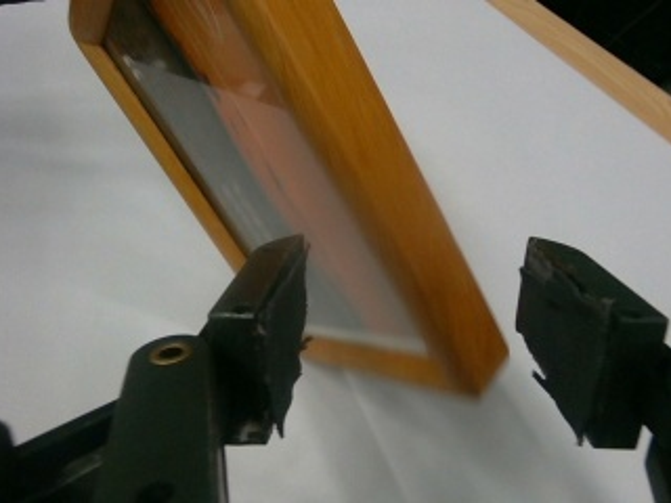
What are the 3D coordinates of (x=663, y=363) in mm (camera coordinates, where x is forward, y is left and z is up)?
(64, -49, -17)

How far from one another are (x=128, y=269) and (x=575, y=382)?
24.1 cm

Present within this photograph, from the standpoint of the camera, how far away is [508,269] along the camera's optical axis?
262 mm

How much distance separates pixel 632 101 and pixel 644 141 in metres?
0.082

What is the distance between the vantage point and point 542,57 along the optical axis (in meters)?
0.401

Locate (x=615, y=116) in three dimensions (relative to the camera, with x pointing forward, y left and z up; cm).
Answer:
(35.2, -22.7, 11.0)

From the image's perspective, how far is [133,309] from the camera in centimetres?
24.5

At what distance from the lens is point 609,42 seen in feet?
4.160

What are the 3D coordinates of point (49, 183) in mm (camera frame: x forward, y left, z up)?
(296, 178, 43)

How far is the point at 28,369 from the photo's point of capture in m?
0.224

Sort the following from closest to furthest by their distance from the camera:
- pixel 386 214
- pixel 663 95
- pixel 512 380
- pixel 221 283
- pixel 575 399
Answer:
pixel 575 399, pixel 386 214, pixel 512 380, pixel 221 283, pixel 663 95

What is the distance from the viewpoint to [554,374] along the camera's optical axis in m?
0.081

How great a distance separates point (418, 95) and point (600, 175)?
15.0 cm

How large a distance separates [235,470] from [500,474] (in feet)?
0.380

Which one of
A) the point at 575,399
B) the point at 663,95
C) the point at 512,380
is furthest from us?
the point at 663,95

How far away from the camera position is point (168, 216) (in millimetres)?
282

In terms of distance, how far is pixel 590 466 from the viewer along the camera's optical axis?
0.198 m

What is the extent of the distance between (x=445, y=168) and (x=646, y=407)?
0.850ft

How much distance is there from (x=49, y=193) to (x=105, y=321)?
0.106 metres

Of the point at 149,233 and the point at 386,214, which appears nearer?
the point at 386,214

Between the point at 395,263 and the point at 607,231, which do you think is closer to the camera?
the point at 395,263

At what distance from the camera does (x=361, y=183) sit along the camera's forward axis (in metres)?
0.094
